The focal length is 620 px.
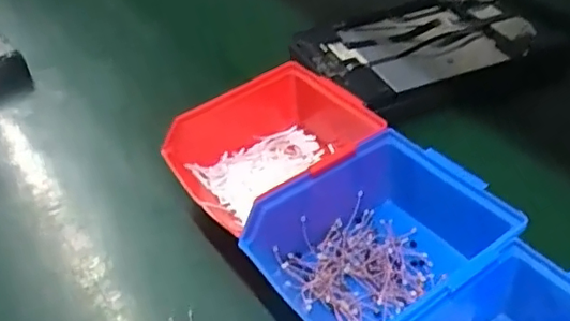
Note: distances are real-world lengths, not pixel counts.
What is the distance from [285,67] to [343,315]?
21.1 centimetres

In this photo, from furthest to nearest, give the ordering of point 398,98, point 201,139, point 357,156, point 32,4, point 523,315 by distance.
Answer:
point 32,4
point 398,98
point 201,139
point 357,156
point 523,315

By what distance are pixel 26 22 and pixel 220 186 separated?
2.268 ft

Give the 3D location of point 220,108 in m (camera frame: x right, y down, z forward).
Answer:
(-0.051, -0.040, 0.484)

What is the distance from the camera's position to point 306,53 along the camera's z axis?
620 millimetres

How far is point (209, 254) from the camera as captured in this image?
44.3 cm

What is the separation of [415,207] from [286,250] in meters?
0.113

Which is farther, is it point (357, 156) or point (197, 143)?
point (197, 143)

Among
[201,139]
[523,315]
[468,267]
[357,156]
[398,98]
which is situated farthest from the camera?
[398,98]

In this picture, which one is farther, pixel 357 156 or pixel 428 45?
pixel 428 45

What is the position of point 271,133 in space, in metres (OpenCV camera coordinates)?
(-0.012, -0.023, 0.534)

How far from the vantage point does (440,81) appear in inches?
22.44

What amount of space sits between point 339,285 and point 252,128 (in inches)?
6.52

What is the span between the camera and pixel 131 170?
0.505 meters

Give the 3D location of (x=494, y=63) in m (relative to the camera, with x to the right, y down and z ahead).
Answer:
(0.198, -0.091, 0.582)

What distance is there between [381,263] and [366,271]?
11mm

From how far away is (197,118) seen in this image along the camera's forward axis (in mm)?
475

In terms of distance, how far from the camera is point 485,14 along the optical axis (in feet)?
2.162

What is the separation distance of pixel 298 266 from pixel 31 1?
31.60 inches

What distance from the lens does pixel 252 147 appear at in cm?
52.6

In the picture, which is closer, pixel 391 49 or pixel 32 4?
pixel 391 49

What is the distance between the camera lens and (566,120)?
1.992 feet

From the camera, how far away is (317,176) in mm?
414
